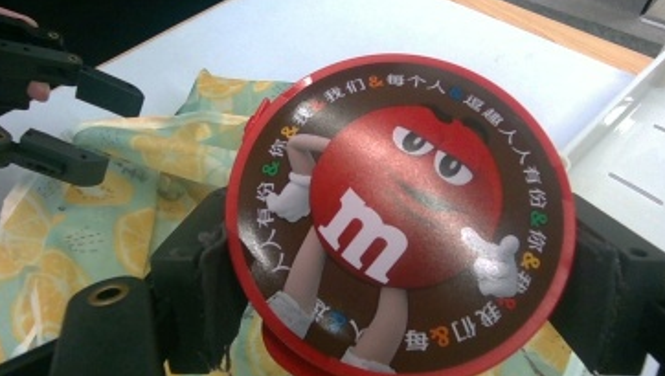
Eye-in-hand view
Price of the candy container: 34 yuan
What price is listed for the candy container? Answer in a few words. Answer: 34 yuan
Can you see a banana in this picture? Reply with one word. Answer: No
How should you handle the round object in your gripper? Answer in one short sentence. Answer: Hold it firmly by its opposite sides and keep it steady so it doesn't slip.
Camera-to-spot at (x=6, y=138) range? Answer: About 20.5 centimeters
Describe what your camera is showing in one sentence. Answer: A round red-rimmed container with a red M&M's character on it is held between black gripper jaws, above a light table with a lemon-patterned cloth.
